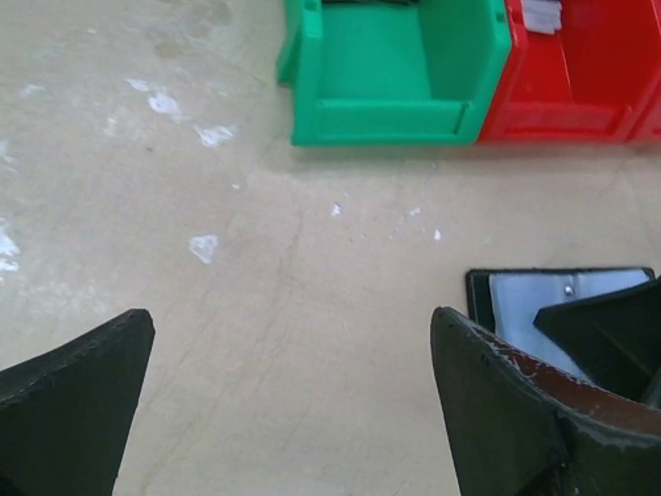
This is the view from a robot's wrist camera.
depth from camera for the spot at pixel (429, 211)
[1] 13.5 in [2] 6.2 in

1

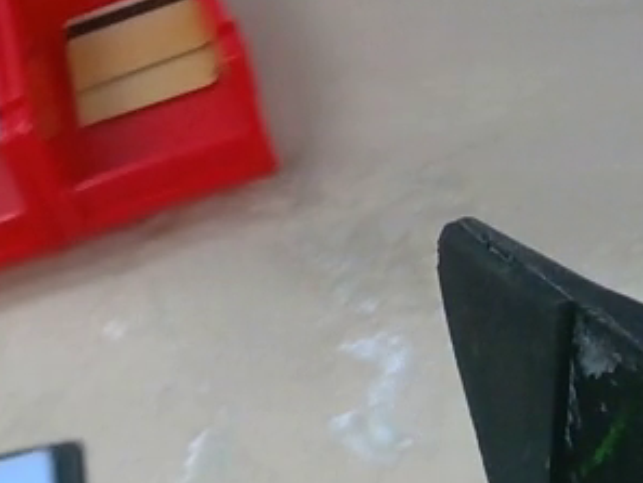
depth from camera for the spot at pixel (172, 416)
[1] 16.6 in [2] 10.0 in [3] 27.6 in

1

